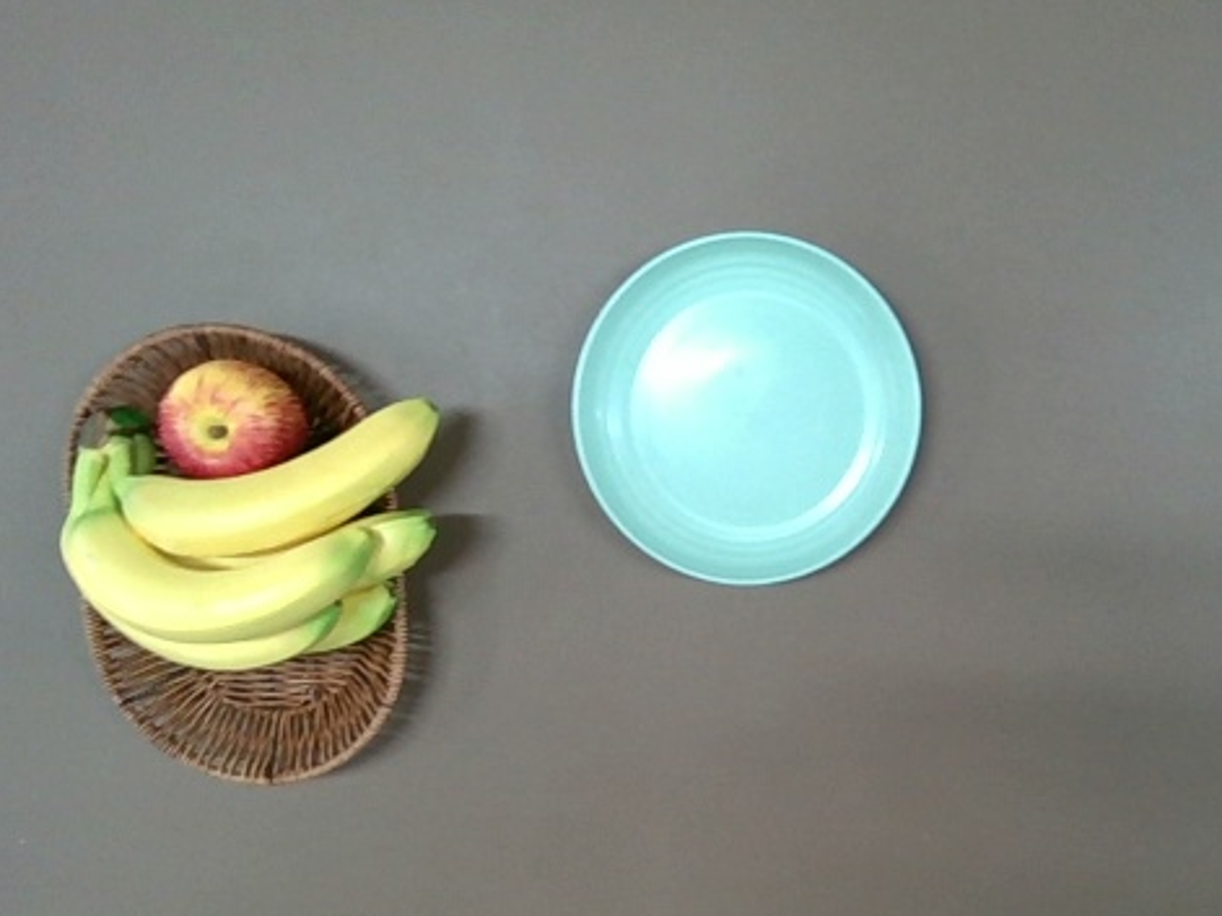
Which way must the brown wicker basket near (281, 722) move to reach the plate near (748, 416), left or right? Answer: right
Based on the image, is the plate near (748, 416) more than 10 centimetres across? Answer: Yes.
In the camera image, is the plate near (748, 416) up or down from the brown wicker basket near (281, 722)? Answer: up
